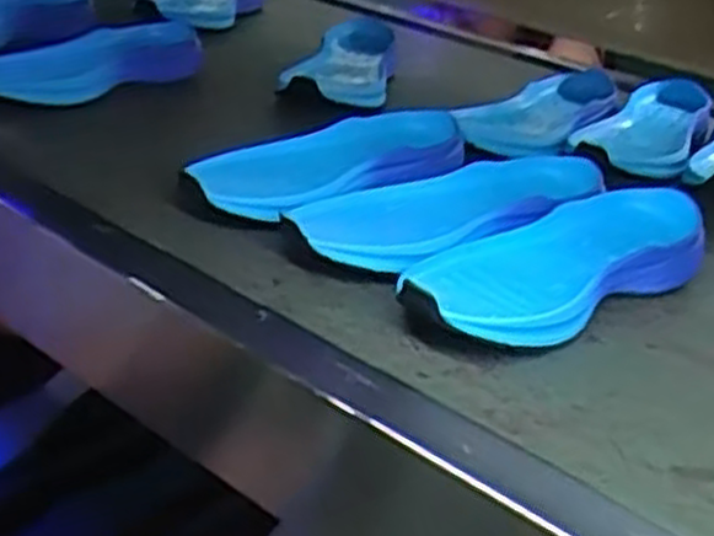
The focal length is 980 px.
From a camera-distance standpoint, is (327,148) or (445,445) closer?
(445,445)

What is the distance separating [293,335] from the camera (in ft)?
1.789

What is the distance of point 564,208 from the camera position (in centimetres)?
68.1

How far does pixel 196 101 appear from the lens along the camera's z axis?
0.952m

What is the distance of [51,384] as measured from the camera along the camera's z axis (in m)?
1.226

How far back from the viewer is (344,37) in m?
1.131

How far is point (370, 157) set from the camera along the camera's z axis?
75.2 centimetres

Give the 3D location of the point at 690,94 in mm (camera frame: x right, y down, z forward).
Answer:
(344, -180, 1003)

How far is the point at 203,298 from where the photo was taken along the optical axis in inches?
23.15

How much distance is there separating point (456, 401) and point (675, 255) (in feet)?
0.724

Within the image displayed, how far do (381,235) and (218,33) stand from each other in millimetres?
680

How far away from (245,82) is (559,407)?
596mm

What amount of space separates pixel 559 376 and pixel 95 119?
528 millimetres

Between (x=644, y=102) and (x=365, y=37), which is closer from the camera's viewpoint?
(x=644, y=102)

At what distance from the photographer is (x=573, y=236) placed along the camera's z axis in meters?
0.660

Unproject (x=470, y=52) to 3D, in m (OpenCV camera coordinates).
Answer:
(0.141, -0.269, 1.218)

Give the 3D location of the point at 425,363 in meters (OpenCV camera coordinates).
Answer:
(0.038, 0.053, 0.542)

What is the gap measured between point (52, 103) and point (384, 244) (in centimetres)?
40.3

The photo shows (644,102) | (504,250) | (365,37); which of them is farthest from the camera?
(365,37)

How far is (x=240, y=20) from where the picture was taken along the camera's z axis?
4.236 feet

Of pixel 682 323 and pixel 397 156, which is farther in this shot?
pixel 397 156

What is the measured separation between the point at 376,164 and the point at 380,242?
0.426 feet

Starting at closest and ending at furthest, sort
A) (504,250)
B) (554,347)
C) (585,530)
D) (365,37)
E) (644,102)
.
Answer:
(585,530) → (554,347) → (504,250) → (644,102) → (365,37)
